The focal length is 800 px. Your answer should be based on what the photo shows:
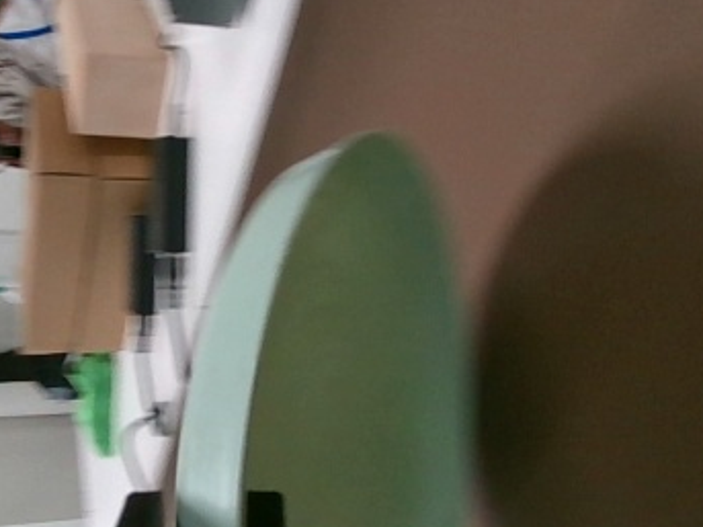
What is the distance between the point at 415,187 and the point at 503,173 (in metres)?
0.054

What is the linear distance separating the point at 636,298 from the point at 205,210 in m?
0.483

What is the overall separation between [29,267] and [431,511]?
0.722 m

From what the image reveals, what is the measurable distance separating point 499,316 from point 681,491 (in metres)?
0.087

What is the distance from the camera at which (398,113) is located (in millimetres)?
352

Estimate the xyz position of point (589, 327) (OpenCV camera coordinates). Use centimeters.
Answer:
(7.0, 1.9, 24.7)

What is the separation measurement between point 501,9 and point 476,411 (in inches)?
5.67

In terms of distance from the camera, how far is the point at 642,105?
22.9 centimetres

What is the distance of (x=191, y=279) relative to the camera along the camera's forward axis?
70.6 cm

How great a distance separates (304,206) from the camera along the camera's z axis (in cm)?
17.8

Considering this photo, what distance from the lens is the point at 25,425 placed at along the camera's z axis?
2.657 metres

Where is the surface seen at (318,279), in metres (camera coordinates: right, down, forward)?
(-0.010, 0.005, 0.233)

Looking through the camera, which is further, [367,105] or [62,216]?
[62,216]

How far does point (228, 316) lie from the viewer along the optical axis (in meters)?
0.167

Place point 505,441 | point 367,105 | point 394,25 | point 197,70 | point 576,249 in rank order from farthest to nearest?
point 197,70 → point 367,105 → point 394,25 → point 505,441 → point 576,249

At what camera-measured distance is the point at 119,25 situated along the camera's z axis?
2.707 ft

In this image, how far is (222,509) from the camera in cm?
14.2

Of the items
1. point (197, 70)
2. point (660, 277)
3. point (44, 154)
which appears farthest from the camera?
point (44, 154)

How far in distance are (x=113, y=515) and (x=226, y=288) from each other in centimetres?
103.7

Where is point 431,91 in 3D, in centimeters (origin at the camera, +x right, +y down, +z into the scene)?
(3.2, -7.0, 32.9)

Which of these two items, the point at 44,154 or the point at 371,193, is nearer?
the point at 371,193

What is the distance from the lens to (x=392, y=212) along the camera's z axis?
0.243 m

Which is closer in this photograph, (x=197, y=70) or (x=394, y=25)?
(x=394, y=25)
